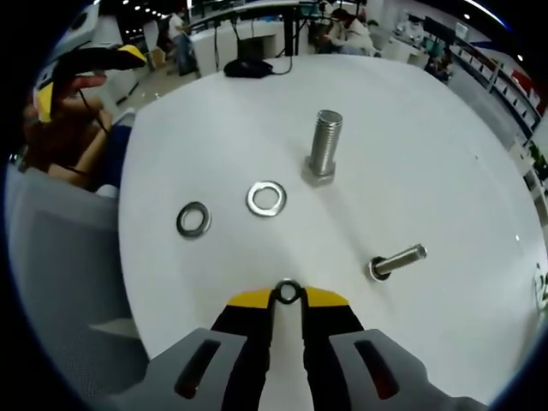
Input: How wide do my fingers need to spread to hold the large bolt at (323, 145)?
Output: 2 centimeters
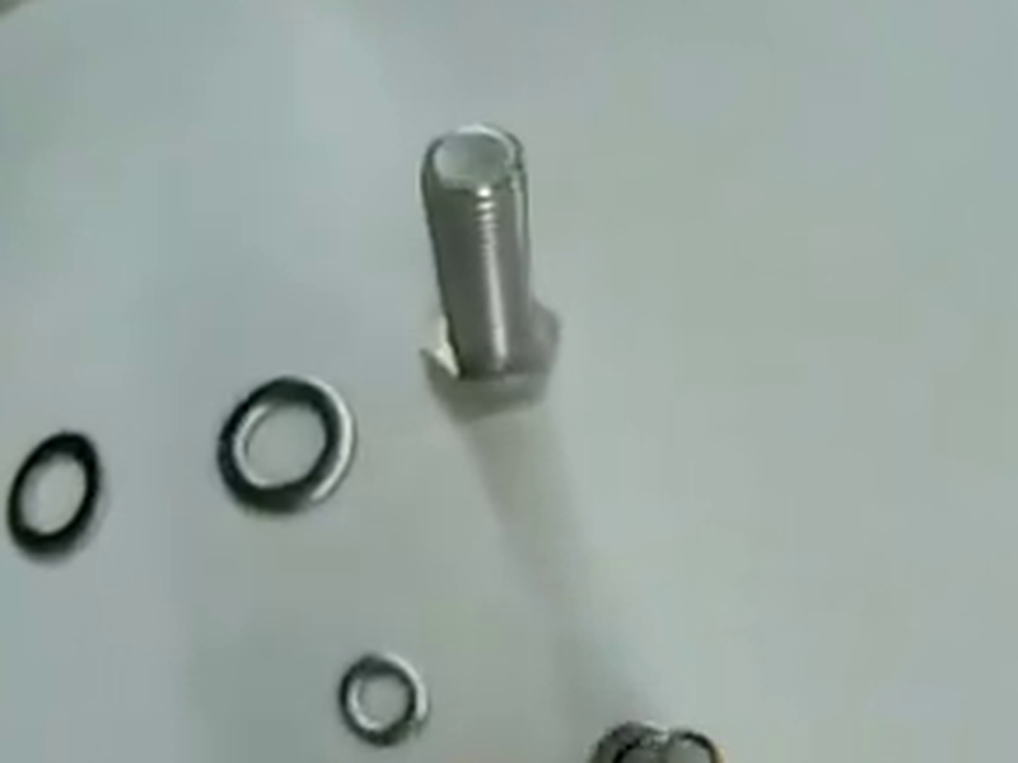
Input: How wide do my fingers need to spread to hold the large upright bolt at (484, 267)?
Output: 2 centimeters
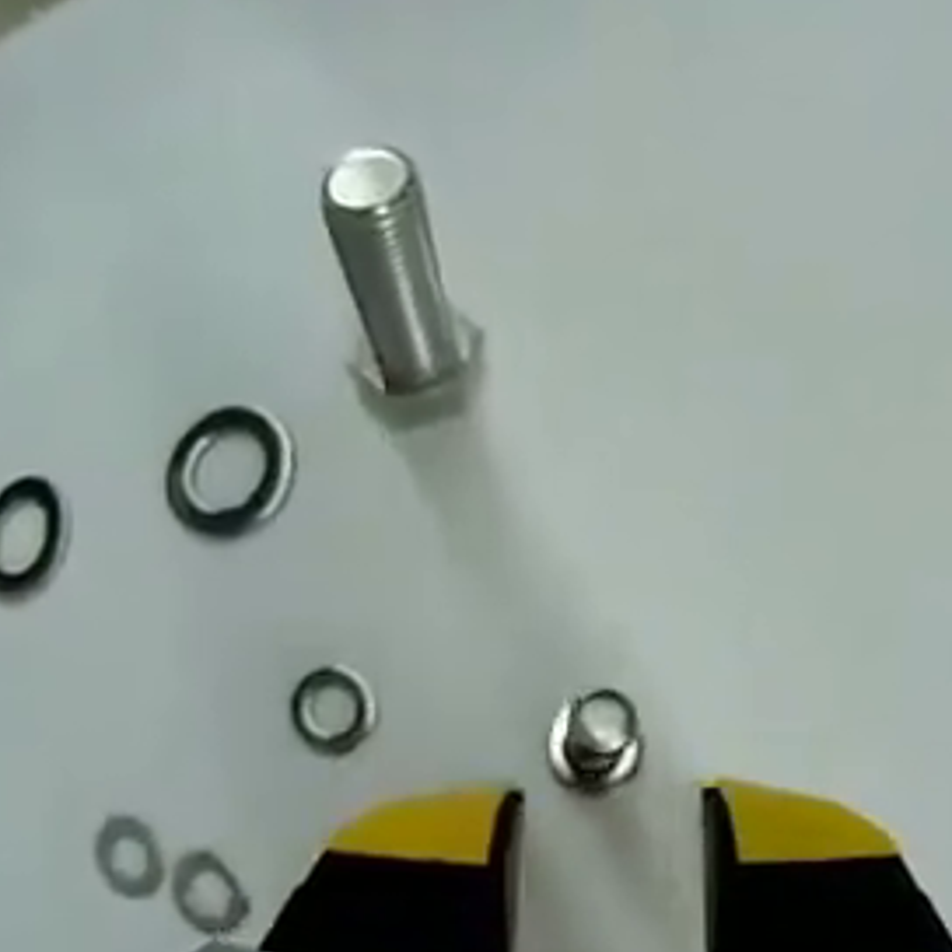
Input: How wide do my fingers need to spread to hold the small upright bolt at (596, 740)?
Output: 2 centimeters
